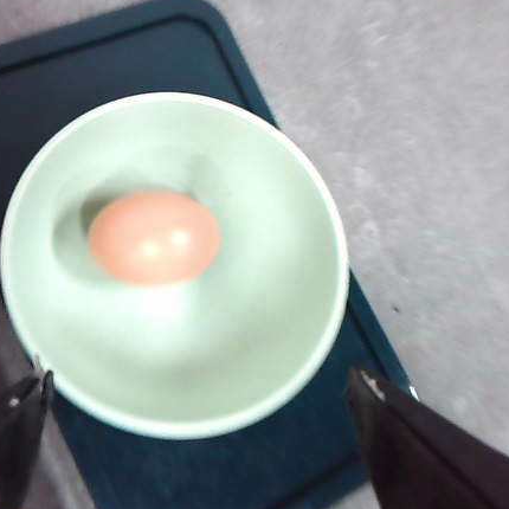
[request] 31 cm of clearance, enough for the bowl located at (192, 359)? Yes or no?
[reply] Yes
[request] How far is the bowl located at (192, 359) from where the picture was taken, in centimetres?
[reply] 25
